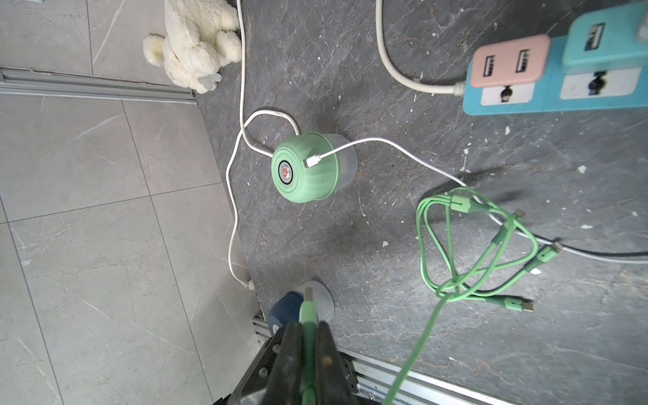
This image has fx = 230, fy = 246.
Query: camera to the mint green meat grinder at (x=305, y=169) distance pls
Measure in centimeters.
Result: It's roughly 26.8 centimeters from the lens.
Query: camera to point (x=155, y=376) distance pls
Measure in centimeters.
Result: It's roughly 57.3 centimeters from the lens.
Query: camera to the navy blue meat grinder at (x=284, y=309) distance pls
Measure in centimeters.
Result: It's roughly 40.4 centimeters from the lens.
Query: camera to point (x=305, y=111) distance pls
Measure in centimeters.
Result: It's roughly 39.4 centimeters from the lens.
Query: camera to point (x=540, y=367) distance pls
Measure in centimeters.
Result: It's roughly 24.4 centimeters from the lens.
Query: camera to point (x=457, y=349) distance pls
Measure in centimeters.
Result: It's roughly 30.0 centimeters from the lens.
